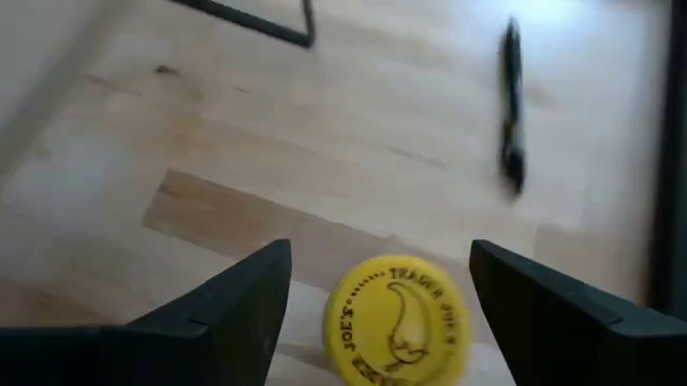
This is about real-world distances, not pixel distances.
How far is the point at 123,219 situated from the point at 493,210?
0.250m

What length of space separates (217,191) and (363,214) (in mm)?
102

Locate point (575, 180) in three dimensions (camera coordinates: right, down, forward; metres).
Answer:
(0.157, -0.010, 0.240)

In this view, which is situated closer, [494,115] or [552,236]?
[552,236]

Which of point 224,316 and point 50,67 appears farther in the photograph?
point 50,67

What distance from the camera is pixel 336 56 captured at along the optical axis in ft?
0.880

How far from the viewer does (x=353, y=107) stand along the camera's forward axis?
0.256 m

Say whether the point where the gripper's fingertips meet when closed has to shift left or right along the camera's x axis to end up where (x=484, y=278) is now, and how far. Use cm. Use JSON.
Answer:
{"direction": "right", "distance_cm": 2.6}

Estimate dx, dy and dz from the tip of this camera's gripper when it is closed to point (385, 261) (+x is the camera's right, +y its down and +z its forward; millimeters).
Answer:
(2, 5, 11)

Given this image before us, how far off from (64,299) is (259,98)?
0.184 meters

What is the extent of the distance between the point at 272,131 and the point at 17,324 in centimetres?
20.0

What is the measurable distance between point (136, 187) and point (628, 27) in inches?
15.49

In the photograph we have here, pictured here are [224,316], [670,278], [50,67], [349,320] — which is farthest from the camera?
[50,67]

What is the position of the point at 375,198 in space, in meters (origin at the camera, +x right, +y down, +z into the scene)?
(0.017, 0.003, 0.237)

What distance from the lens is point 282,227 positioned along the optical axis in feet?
0.760

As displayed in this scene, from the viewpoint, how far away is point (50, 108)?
25.6 cm

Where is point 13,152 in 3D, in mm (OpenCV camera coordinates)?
(-242, -30, 246)

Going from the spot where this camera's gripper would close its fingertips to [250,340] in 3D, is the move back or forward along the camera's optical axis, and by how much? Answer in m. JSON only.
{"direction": "back", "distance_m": 0.035}

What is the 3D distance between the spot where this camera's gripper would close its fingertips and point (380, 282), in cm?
1.4

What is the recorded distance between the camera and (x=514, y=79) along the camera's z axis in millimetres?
257

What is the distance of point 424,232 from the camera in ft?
0.756

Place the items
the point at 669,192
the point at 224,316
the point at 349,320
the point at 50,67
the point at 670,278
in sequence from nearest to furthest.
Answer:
the point at 224,316
the point at 349,320
the point at 670,278
the point at 669,192
the point at 50,67

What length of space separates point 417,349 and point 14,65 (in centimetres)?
35.3

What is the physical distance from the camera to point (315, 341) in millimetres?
212

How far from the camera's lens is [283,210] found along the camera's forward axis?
0.235 meters

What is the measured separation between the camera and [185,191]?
0.783ft

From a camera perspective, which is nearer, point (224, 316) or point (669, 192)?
point (224, 316)
